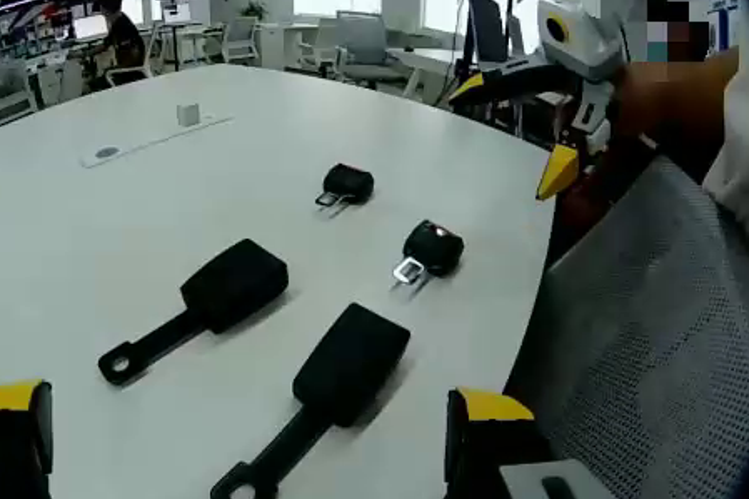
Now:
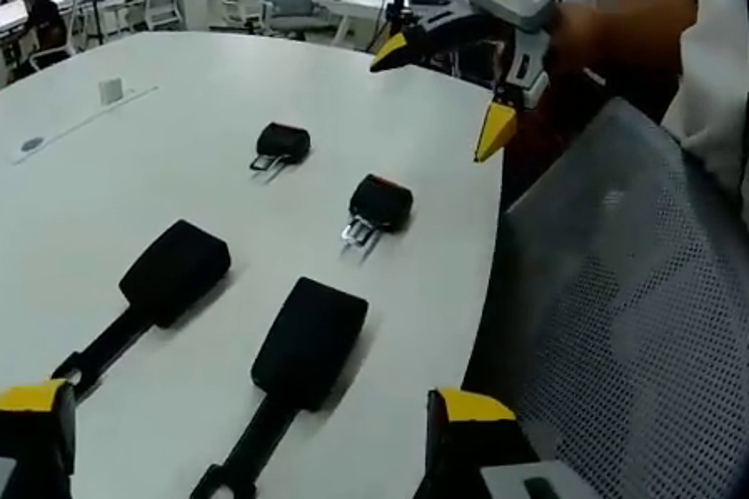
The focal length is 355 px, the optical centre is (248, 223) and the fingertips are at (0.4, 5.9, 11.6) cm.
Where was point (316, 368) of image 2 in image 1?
[353, 387]
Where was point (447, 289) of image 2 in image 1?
[486, 333]
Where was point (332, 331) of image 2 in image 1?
[373, 355]
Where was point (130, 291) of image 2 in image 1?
[189, 296]
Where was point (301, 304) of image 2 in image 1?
[348, 327]
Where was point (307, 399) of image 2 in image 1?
[341, 415]
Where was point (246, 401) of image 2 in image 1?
[282, 409]
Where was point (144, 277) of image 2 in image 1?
[204, 285]
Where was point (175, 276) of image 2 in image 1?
[234, 288]
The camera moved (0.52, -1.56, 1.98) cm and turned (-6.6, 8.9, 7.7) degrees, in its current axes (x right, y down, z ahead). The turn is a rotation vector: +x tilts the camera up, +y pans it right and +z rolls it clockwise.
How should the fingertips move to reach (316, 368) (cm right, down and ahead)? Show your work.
Match in image 1: (353, 387)
Lens distortion: too large to triangulate
Depth by eye ≈ 18.4 cm
Right of the camera ≈ 3.8 cm
Down from the camera ≈ 8.1 cm
Offset = (right, down, depth) − fingertips = (3.8, 8.1, 18.4) − (0.4, 5.9, 11.6) = (3.4, 2.2, 6.8) cm
If I closed now, would that point be between the fingertips? no
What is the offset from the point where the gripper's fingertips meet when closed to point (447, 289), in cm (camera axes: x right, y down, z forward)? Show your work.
Match in image 1: (486, 333)
Lens distortion: too large to triangulate
Depth by eye ≈ 24.8 cm
Right of the camera ≈ 15.9 cm
Down from the camera ≈ 5.3 cm
Offset = (right, down, depth) − fingertips = (15.9, 5.3, 24.8) − (0.4, 5.9, 11.6) = (15.5, -0.6, 13.2) cm
If I closed now, would that point be between the fingertips? no
